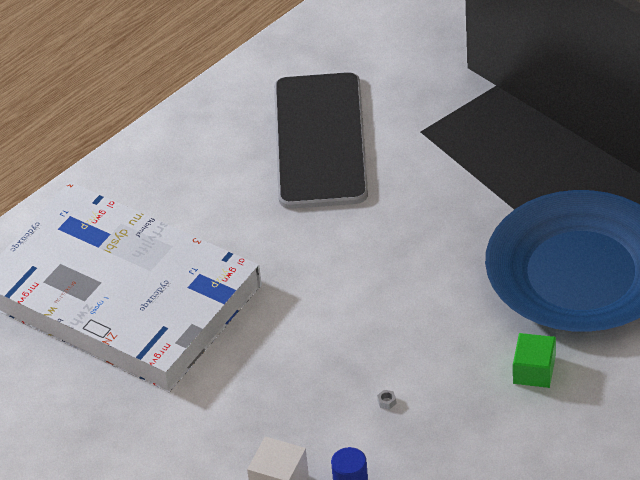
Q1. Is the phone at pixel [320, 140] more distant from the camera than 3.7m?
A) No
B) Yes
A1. A

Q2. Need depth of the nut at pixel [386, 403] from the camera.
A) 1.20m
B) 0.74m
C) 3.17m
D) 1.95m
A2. D

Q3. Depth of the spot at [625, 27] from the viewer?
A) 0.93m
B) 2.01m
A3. B

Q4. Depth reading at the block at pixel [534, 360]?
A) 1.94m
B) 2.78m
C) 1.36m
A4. A

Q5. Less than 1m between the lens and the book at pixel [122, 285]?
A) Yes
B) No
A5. B

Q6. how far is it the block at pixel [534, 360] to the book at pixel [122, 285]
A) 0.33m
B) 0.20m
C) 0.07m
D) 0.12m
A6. A

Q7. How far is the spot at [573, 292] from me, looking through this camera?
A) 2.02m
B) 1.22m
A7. A

